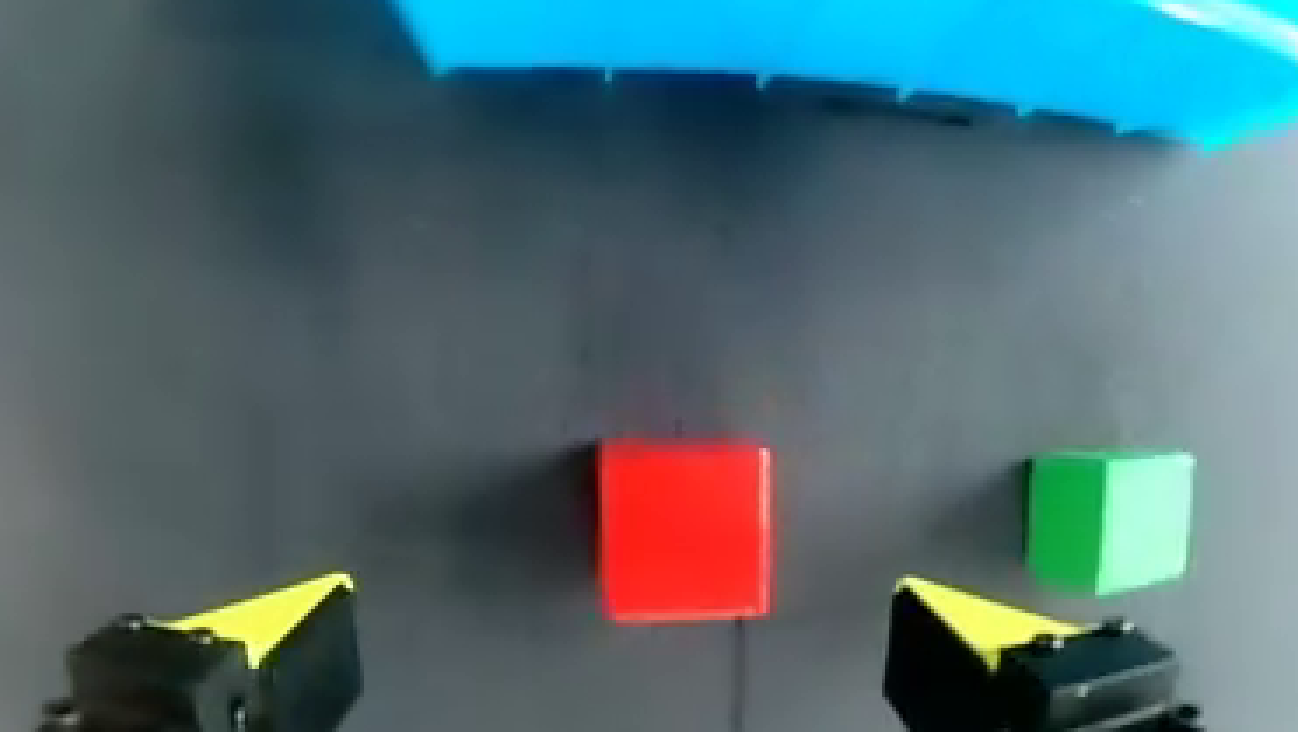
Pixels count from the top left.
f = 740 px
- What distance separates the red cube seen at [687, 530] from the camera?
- 11.9 cm
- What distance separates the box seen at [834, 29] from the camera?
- 12.6 cm
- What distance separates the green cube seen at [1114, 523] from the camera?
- 12.4 cm
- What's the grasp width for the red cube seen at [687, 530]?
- 3.0 cm
